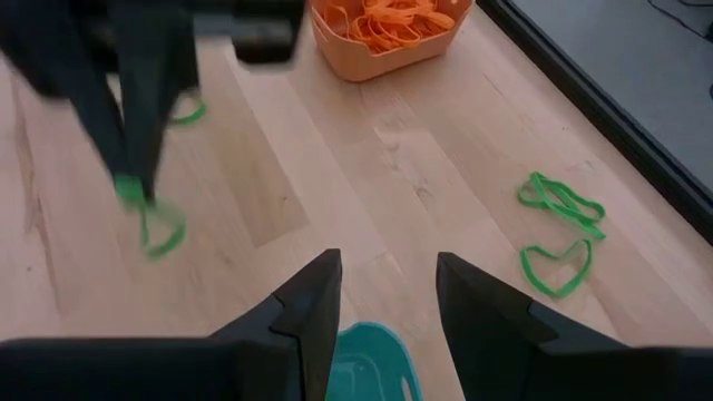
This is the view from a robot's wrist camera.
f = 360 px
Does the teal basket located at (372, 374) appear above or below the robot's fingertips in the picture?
The teal basket located at (372, 374) appears below the robot's fingertips in the picture.
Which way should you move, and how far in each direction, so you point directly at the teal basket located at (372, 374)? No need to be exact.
For a straight-on approach to the teal basket located at (372, 374), shift the end effector 0 cm left and 13 cm down.
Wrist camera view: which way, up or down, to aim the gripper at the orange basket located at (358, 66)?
In the gripper's camera frame, the direction toward the orange basket located at (358, 66) is up.
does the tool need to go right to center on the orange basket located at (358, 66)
No
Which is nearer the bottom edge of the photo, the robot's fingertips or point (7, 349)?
Point (7, 349) is closer to the bottom edge than the robot's fingertips.
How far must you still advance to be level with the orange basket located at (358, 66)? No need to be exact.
The forward distance from the fingertips along the gripper's pointing direction to the orange basket located at (358, 66) is 27 cm.
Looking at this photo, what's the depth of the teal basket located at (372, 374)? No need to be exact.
From where the picture was taken, the teal basket located at (372, 374) is about 23 cm away.
